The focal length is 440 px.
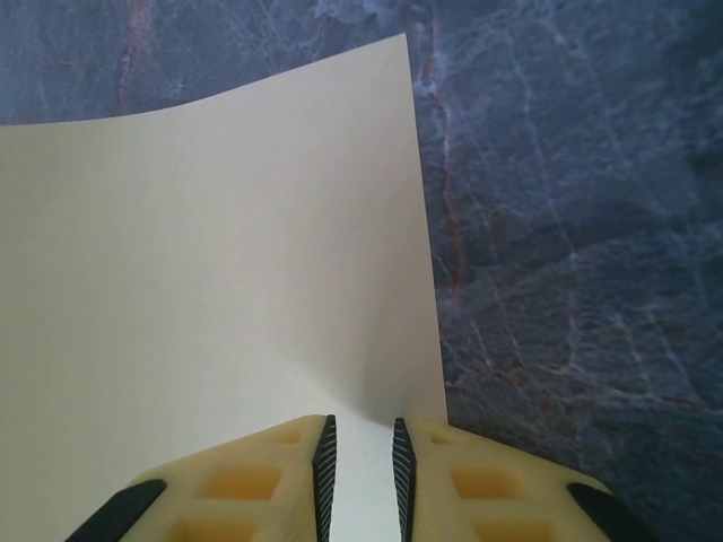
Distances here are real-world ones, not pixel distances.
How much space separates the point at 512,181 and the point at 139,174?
11.0cm

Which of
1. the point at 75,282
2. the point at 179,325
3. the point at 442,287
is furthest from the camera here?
the point at 75,282

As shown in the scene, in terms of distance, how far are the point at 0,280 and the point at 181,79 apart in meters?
0.16

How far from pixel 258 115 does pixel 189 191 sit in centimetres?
3.5

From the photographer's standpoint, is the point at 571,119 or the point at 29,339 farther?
the point at 29,339

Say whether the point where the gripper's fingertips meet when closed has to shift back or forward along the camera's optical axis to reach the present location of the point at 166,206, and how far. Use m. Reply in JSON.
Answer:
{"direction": "forward", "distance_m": 0.028}

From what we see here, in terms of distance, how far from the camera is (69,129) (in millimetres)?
153

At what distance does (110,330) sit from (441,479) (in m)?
0.14

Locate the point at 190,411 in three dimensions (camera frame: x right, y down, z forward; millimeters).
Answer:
(-54, 44, 134)

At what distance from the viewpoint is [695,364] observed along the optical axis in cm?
5.5

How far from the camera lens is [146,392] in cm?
14.6

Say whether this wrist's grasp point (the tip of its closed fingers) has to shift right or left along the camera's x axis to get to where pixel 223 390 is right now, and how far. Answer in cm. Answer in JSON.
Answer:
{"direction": "left", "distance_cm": 4.0}

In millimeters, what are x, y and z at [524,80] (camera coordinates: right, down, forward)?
(21, -24, 57)

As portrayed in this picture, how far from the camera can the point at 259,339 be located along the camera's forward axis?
0.362ft

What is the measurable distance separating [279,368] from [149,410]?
69 millimetres

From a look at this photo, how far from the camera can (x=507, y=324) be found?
70mm

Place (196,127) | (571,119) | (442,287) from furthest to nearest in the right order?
(196,127) > (442,287) > (571,119)

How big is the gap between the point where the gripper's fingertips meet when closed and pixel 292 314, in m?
0.03

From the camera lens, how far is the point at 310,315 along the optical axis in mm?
98

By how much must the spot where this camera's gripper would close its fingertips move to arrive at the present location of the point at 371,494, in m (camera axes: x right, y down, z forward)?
(0.001, 0.017, 0.007)

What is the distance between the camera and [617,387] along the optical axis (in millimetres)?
62

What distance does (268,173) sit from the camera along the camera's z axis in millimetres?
94

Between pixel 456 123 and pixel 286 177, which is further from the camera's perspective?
pixel 286 177

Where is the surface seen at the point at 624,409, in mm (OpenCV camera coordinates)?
(37, 20, 62)

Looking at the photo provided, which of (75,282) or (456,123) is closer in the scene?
(456,123)

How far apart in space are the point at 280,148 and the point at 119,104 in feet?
0.23

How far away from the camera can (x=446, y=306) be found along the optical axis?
0.08m
